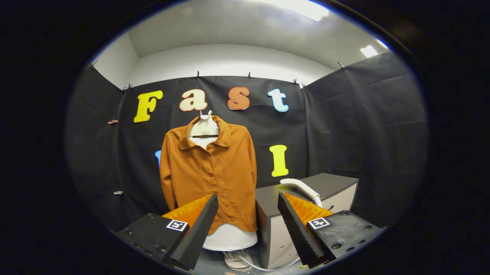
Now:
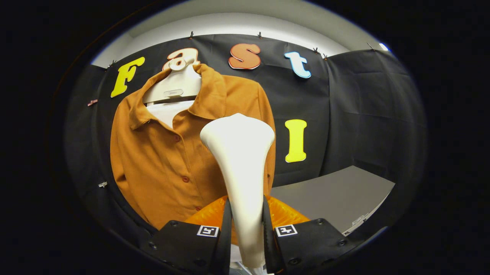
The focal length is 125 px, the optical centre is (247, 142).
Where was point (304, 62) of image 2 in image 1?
[283, 97]
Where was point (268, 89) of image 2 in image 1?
[255, 124]
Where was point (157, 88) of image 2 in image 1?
[194, 128]
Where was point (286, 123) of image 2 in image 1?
[270, 148]
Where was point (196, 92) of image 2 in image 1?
[216, 133]
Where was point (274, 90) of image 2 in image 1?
[260, 124]
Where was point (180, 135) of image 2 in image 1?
[210, 153]
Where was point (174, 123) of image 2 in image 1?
[207, 147]
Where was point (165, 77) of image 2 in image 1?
[196, 122]
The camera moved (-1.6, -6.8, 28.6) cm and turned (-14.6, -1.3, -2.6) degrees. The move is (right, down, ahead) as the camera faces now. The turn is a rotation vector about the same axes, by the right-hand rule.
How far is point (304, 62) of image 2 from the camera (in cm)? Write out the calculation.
In image 1: (283, 97)
Lens distortion: too large to triangulate
Depth by eye ≈ 69.1 cm
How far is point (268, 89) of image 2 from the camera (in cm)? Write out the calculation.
In image 1: (255, 124)
Lens distortion: too large to triangulate
Depth by eye ≈ 68.5 cm
